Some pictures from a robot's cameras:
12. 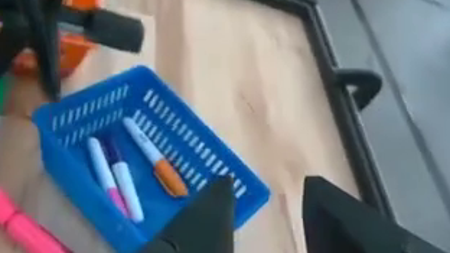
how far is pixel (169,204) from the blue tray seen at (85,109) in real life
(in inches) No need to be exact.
4 inches
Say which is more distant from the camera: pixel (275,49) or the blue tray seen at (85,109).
pixel (275,49)
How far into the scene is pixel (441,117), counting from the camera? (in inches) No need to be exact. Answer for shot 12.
101 inches
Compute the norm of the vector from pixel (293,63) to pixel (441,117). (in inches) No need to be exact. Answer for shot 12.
88 inches
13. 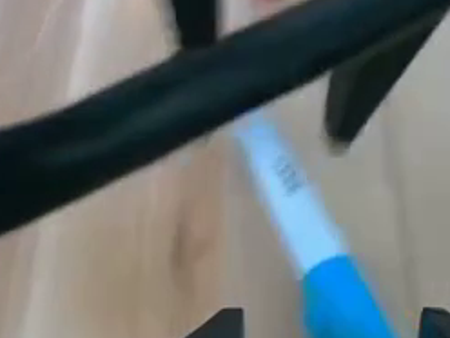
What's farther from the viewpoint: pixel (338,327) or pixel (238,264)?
pixel (238,264)
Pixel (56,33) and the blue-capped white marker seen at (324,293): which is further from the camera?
pixel (56,33)
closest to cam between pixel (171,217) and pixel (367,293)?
pixel (367,293)
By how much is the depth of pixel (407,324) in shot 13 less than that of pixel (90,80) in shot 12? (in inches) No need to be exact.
12 inches
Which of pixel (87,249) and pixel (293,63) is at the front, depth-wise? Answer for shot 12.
pixel (87,249)
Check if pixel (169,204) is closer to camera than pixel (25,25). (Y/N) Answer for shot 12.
N
